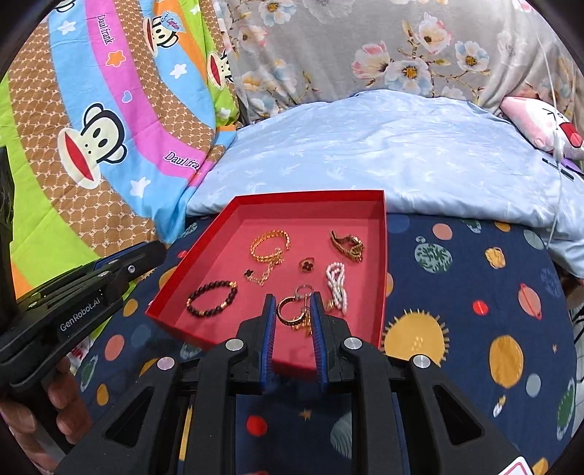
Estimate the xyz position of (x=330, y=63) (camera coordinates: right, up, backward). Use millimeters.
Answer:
(163, 800, -742)

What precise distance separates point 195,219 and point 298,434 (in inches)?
17.49

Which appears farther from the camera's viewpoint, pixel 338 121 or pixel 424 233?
pixel 338 121

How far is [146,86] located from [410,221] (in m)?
0.770

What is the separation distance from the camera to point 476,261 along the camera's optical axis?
0.214 meters

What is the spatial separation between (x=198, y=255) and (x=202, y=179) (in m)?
0.286

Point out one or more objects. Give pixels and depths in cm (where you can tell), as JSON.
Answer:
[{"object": "navy planet-print sheet", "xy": [474, 292], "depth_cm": 18.7}, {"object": "small silver ring", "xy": [303, 291]}]

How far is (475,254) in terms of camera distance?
0.222 m

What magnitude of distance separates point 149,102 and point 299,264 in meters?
0.647

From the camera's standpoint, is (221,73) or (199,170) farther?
(221,73)

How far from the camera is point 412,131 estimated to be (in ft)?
1.640

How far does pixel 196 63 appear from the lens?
22.63 inches

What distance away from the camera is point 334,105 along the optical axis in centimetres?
83.3

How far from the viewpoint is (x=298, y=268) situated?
28.2 centimetres

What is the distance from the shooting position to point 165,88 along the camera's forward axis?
517 mm

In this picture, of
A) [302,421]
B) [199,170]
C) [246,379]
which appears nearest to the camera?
[246,379]

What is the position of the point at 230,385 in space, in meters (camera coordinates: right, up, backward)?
(-0.022, -0.048, -0.065)

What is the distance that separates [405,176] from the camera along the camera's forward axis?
12.89 inches
